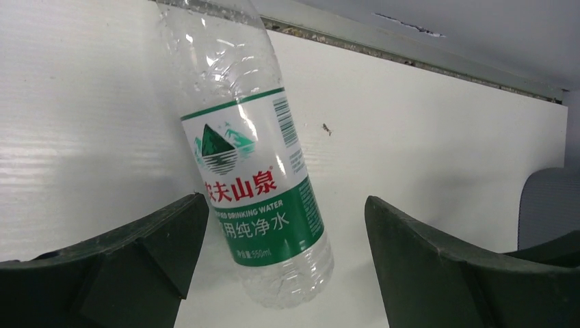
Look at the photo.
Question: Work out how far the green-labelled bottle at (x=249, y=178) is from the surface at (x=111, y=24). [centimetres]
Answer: 12.2

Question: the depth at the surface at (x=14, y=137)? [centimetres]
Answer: 15.0

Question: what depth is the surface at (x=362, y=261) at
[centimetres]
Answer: 28.7

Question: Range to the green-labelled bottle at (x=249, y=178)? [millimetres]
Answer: 155

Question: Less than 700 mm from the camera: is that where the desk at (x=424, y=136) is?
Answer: Yes

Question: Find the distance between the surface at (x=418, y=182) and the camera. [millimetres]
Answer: 325

